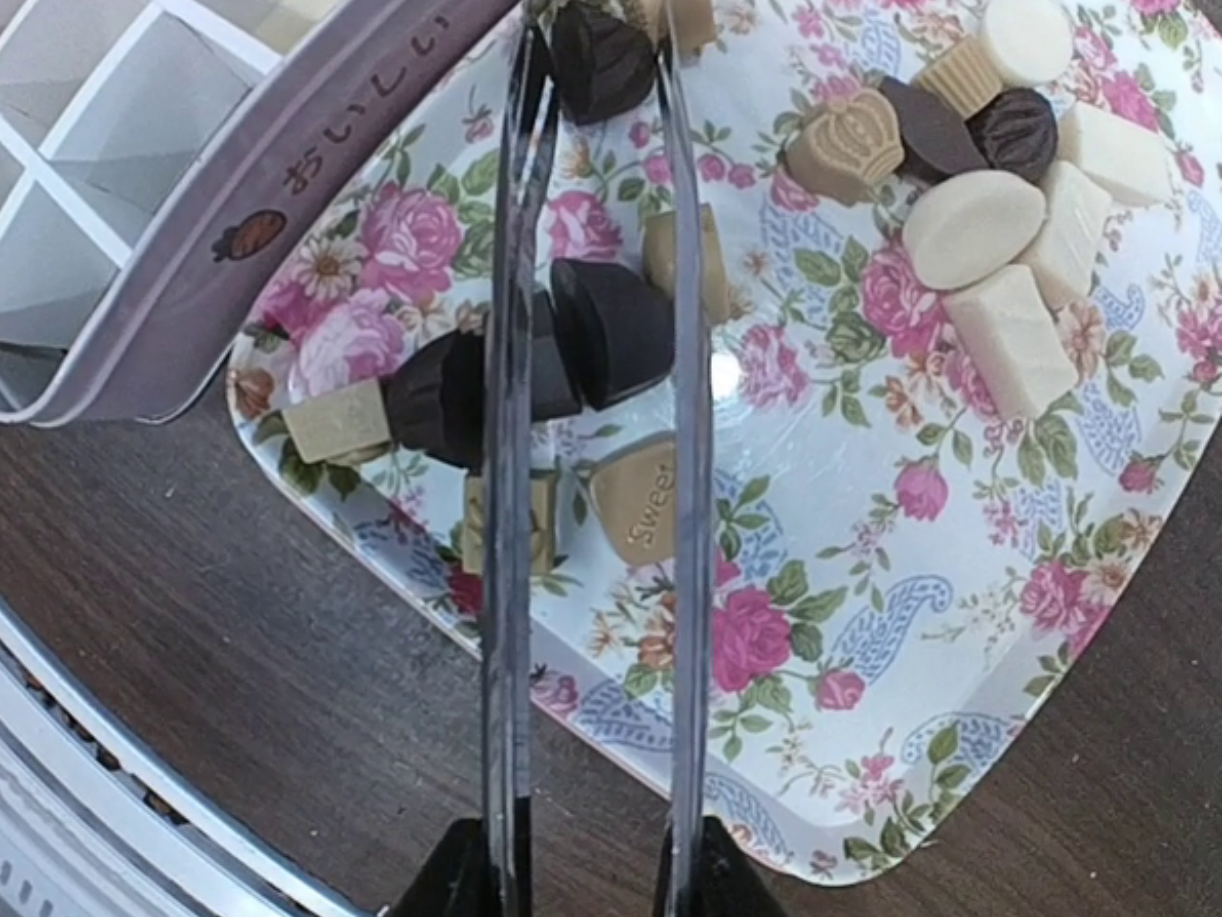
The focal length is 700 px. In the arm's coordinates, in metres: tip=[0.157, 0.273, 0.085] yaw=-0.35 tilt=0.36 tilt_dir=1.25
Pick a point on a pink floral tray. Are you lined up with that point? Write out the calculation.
Pink floral tray: pixel (927, 552)
Spot straight below the gripper: (589, 703)
Gap right in the image ≈ 0.086 m
Gap up in the image ≈ 0.030 m
Image right, in the arm's axes = (cos(yaw), sin(yaw)) = (cos(-0.35), sin(-0.35)) = (0.939, -0.343)
Image up, in the arm's axes = (-sin(yaw), cos(yaw)) = (0.343, 0.939)
Move = gap right · image right + gap up · image up = 0.086 · (0.939, -0.343) + 0.030 · (0.343, 0.939) = (0.091, -0.001) m
Goal = tip + move = (0.157, 0.273) + (0.091, -0.001) = (0.248, 0.272) m
Length of the move = √(0.091² + (-0.001)²) = 0.091 m
Lined up (within 0.02 m)? 0.091 ≥ 0.02, so no
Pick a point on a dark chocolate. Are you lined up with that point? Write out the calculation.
Dark chocolate: pixel (942, 152)
Spot straight below the gripper: (589, 703)
Gap right in the image ≈ 0.086 m
Gap up in the image ≈ 0.126 m
Image right, in the arm's axes = (cos(yaw), sin(yaw)) = (cos(-0.35), sin(-0.35)) = (0.939, -0.343)
Image up, in the arm's axes = (-sin(yaw), cos(yaw)) = (0.343, 0.939)
Move = gap right · image right + gap up · image up = 0.086 · (0.939, -0.343) + 0.126 · (0.343, 0.939) = (0.124, 0.089) m
Goal = tip + move = (0.157, 0.273) + (0.124, 0.089) = (0.281, 0.362) m
Length of the move = √(0.124² + 0.089²) = 0.153 m
Lined up (within 0.02 m)? 0.153 ≥ 0.02, so no
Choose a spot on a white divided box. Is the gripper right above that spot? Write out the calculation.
White divided box: pixel (35, 60)
Spot straight below the gripper: (589, 703)
Gap right in the image ≈ -0.136 m
Gap up in the image ≈ 0.161 m
Image right, in the arm's axes = (cos(yaw), sin(yaw)) = (cos(-0.35), sin(-0.35)) = (0.939, -0.343)
Image up, in the arm's axes = (-sin(yaw), cos(yaw)) = (0.343, 0.939)
Move = gap right · image right + gap up · image up = -0.136 · (0.939, -0.343) + 0.161 · (0.343, 0.939) = (-0.072, 0.198) m
Goal = tip + move = (0.157, 0.273) + (-0.072, 0.198) = (0.085, 0.471) m
Length of the move = √((-0.072)² + 0.198²) = 0.211 m
Lined up (within 0.02 m)? 0.211 ≥ 0.02, so no
